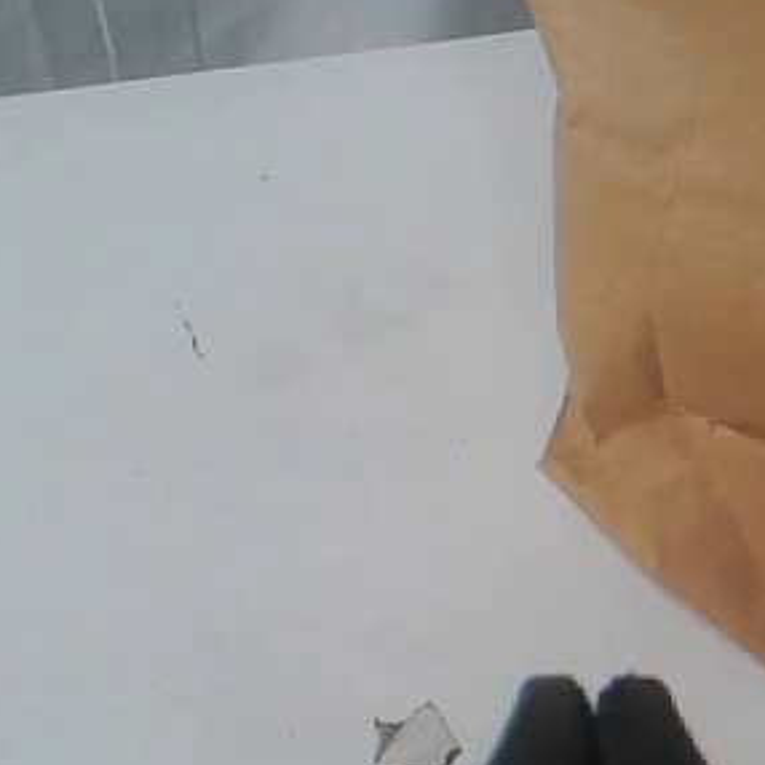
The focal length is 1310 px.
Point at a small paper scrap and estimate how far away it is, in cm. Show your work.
Pixel: (413, 742)
Edges: (375, 743), (453, 734)
Span in the image = sqrt((453 - 375)^2 + (743 - 734)^2) = 79 px
Physical span ≈ 1.8 cm
Depth = focal length * physical span / span in the image = 1310 * 1.8 / 79 = 29.8 cm
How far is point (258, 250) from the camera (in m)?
0.52
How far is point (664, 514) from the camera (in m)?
0.34
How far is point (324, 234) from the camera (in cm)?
53.2
